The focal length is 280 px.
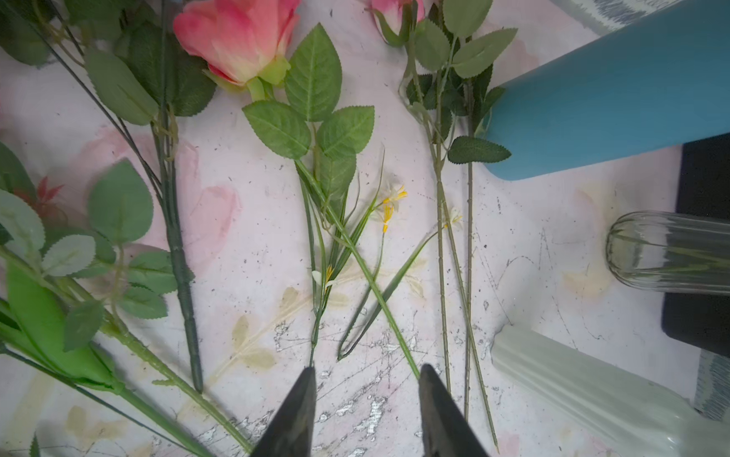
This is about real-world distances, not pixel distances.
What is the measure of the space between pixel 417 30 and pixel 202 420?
0.355 m

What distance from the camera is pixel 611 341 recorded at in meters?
0.411

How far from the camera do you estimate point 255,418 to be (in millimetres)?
242

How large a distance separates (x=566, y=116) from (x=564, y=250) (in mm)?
218

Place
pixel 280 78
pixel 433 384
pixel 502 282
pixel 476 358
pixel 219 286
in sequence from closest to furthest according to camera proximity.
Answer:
pixel 433 384
pixel 280 78
pixel 219 286
pixel 476 358
pixel 502 282

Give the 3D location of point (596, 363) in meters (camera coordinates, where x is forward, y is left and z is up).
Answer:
(0.244, -0.203, -0.111)

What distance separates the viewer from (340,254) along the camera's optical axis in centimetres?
26.0

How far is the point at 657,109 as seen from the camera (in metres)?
0.172

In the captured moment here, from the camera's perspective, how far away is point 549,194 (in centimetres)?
35.5

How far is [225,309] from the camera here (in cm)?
23.0

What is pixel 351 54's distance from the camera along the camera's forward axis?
0.847 feet

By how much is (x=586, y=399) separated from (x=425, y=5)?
36.7 cm

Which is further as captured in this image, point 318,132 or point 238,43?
point 318,132

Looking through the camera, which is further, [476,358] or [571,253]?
[571,253]

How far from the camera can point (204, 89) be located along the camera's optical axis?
0.197 meters

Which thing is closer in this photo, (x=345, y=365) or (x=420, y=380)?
(x=420, y=380)

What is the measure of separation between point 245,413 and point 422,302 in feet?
0.606

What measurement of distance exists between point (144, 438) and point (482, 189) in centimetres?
37.0

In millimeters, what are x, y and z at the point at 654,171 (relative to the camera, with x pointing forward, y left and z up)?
(437, -461, 85)

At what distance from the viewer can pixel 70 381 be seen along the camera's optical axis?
0.615 ft

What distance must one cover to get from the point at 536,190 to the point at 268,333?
1.121 feet

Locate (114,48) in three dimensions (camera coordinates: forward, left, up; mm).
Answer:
(180, 161, 109)

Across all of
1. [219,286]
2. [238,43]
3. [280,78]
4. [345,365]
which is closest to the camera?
[238,43]
